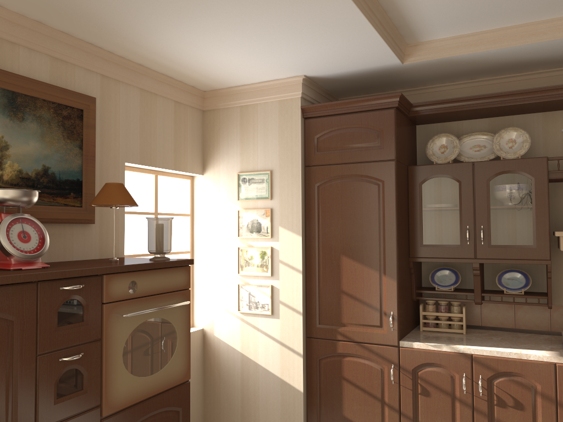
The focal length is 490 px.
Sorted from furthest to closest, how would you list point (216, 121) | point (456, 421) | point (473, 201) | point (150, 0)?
point (216, 121) > point (473, 201) > point (456, 421) > point (150, 0)

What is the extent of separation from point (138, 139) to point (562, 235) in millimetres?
2481

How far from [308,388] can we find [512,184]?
70.5 inches

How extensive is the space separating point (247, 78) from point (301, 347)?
1.79 metres

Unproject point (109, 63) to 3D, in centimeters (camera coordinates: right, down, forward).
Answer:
(-97, -83, 275)

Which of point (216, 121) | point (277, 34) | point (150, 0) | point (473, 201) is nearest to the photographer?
point (150, 0)

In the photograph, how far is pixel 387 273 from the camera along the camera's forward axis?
9.62 feet

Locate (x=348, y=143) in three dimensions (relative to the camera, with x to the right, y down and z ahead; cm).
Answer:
(43, -43, 308)

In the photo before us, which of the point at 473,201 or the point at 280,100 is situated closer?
the point at 473,201

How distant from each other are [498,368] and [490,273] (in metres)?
0.76

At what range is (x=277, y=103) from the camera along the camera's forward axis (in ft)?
10.7

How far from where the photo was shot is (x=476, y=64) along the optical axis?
297 centimetres

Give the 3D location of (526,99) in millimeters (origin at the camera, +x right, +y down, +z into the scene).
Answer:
(1448, -657, 2877)

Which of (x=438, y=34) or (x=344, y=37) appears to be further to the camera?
(x=438, y=34)

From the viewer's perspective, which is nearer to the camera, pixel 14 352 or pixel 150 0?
pixel 14 352

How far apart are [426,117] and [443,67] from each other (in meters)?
0.34

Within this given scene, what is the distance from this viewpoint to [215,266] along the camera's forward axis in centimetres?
347

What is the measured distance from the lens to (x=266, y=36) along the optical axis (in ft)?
8.27

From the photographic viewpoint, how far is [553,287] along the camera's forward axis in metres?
3.06

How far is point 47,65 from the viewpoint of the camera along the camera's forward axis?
2.41 m

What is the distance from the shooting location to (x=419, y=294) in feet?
11.0

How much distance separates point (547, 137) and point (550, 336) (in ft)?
4.08

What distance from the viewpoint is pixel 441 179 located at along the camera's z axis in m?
3.10
